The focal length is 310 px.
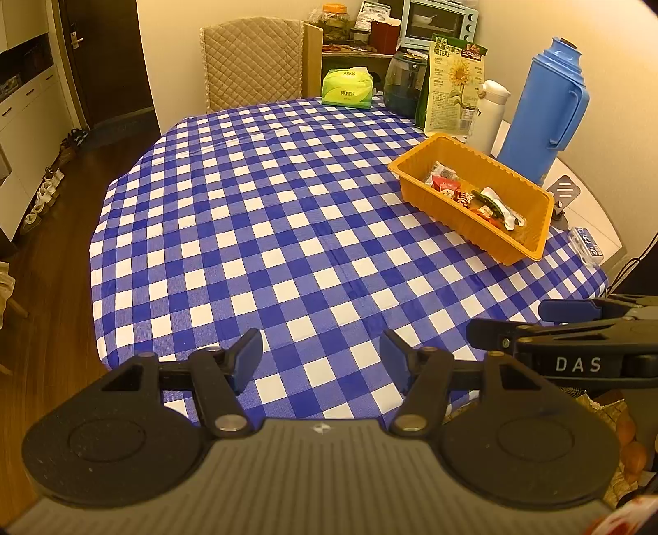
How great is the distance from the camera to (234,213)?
466mm

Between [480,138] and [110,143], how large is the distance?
2861 millimetres

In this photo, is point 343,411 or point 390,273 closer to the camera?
point 343,411

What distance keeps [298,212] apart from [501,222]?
360 mm

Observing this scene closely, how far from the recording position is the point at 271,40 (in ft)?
3.41

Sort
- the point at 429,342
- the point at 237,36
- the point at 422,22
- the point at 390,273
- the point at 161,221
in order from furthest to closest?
the point at 422,22, the point at 237,36, the point at 161,221, the point at 390,273, the point at 429,342

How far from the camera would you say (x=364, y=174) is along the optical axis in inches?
21.75

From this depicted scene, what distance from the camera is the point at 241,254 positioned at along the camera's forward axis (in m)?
0.42

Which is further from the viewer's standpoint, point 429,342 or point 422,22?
point 422,22

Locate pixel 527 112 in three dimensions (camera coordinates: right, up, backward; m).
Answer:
(0.425, 0.304, -0.472)

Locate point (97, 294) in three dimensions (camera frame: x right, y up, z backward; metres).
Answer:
(-0.329, -0.050, -0.362)

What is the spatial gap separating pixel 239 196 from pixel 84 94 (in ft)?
10.50

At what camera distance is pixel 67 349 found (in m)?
1.01

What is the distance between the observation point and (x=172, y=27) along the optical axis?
99.5 centimetres

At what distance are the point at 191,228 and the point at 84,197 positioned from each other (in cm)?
195.5

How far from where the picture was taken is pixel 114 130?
7.528ft

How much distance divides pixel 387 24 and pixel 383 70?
24.2 cm

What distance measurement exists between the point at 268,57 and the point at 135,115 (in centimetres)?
226.8

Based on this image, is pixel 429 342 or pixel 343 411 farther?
pixel 429 342

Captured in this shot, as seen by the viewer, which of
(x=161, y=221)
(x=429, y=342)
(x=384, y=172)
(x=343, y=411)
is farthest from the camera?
(x=384, y=172)

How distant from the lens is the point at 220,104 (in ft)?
3.84

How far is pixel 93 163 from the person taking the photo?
6.365 feet

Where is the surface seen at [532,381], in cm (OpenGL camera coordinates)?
(6.0, -3.4, -6.6)
